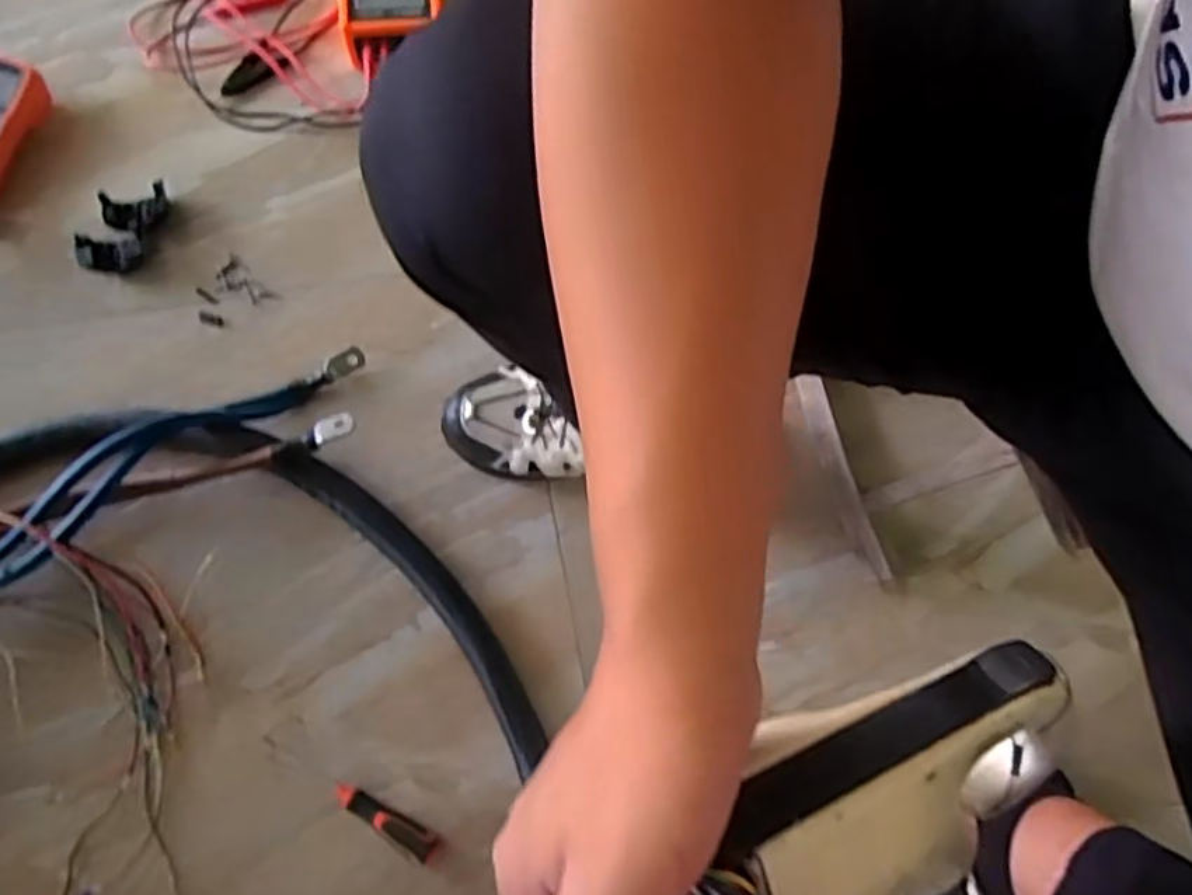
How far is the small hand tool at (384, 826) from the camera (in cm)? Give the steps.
Edge pixels: (337, 785), (434, 852)
True size parallel to the image plane: about 9.4 cm
Size in pixels = sqrt((434 - 337)^2 + (852 - 785)^2) = 118 px
Focal length: about 840 px
Depth = focal length * true size / size in pixels = 840 * 9.4 / 118 = 66.9 cm
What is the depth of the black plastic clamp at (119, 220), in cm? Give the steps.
Edge pixels: (156, 179), (104, 273)
True size parallel to the image plane: about 10.3 cm
Size in pixels = sqrt((156 - 104)^2 + (273 - 179)^2) = 107 px
Depth = focal length * true size / size in pixels = 840 * 10.3 / 107 = 80.9 cm
